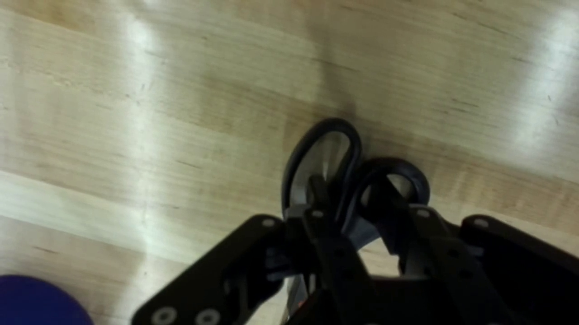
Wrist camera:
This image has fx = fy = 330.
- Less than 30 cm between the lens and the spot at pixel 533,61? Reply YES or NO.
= YES
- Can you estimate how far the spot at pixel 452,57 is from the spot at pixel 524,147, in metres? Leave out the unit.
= 0.058
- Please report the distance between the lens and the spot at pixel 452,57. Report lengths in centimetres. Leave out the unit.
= 14.8
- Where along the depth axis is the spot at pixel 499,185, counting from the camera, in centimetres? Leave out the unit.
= 16.5
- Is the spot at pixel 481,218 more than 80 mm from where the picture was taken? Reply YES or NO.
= YES
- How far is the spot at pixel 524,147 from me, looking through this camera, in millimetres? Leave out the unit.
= 159
